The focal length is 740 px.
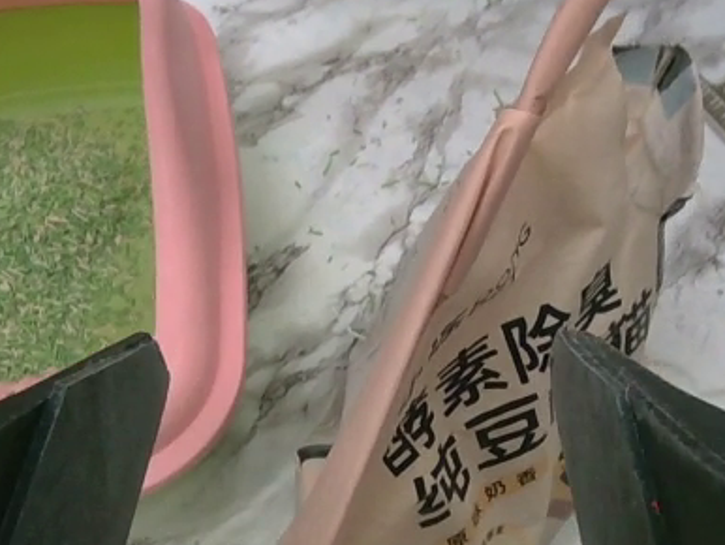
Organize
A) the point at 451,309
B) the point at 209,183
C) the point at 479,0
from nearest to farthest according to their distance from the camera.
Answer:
the point at 451,309, the point at 209,183, the point at 479,0

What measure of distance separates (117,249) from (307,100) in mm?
182

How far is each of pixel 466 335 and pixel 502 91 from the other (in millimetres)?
389

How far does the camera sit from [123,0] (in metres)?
0.499

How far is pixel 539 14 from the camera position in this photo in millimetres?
612

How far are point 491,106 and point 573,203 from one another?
14.20 inches

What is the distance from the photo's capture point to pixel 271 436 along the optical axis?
1.386 feet

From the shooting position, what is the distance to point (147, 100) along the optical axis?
37.2 centimetres

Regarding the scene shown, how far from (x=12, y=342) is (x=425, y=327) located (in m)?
0.366

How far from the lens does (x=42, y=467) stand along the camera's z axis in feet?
0.324

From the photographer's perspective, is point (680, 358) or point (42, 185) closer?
point (680, 358)

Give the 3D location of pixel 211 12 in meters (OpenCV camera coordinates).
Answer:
(-0.128, -0.221, 0.624)

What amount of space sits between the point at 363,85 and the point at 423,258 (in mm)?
434

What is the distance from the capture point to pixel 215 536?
0.394 metres

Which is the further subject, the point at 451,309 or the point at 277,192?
the point at 277,192

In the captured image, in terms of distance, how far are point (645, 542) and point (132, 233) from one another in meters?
0.446

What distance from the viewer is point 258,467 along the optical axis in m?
0.413

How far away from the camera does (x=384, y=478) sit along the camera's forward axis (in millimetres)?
219

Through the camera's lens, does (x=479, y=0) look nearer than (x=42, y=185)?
No

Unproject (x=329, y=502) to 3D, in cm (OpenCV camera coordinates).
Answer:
(-0.6, 4.5, 14.6)

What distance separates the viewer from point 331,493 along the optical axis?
0.483ft

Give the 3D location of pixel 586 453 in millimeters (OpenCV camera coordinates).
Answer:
(39, 31, 125)

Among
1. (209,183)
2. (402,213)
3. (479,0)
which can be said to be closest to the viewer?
(209,183)
